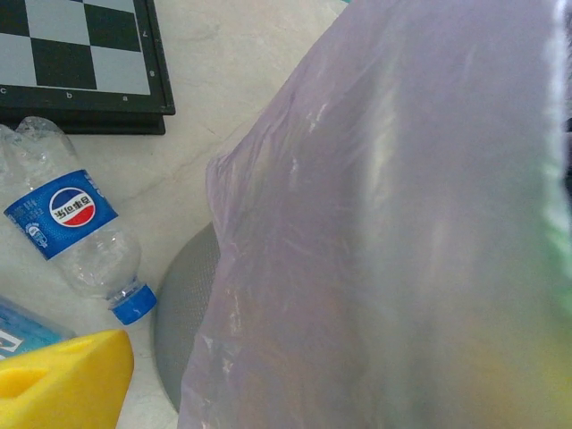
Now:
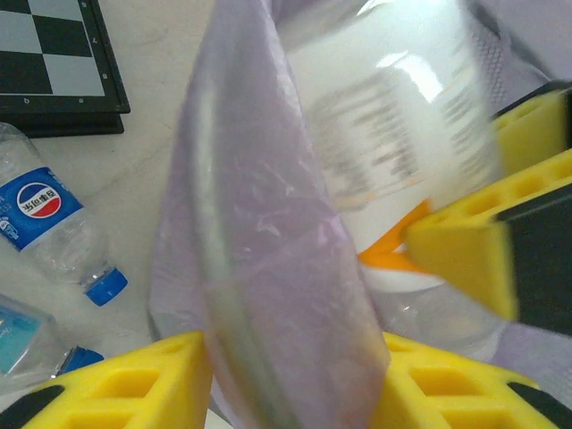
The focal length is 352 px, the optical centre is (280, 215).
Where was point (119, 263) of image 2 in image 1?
[148, 277]
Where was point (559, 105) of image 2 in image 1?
out of view
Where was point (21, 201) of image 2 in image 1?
[53, 207]
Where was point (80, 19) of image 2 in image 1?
[132, 10]
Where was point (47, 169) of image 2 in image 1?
[84, 172]
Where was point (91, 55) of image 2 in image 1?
[140, 50]
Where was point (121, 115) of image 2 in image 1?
[165, 116]
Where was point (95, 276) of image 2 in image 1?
[123, 292]
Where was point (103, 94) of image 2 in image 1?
[148, 92]
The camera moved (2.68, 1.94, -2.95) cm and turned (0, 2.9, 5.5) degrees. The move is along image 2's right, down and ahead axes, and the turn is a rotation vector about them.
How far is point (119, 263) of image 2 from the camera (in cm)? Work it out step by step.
Same point in image 1: (148, 277)
Lens distortion: small
Corrected for the turn = (148, 277) rotated by (0, -2.9, -5.5) degrees = (134, 292)
Shift in y = 292 - 263 = 29 px
Pixels from centre = 292 - 215 = 77 px
Depth = (focal length * move down - pixels from centre * move ahead) / shift = (352 * 1.94 - 77 * (-2.95)) / 29 = (682.88 - (-227.15)) / 29 = 910.03 / 29 = 31.4 cm
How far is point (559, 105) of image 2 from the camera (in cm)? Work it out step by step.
Same point in image 1: out of view, so can't triangulate
Estimated depth ≈ 12.8 cm
